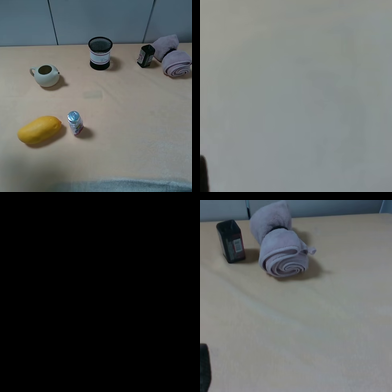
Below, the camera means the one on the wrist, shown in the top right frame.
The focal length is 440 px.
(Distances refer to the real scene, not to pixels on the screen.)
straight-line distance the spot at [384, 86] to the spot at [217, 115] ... 150 mm
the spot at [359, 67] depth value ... 393 mm
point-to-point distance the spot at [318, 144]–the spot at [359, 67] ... 77 mm
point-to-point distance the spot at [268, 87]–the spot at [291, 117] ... 34 mm
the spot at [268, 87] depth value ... 400 mm
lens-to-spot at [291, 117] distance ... 394 mm
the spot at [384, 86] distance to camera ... 388 mm
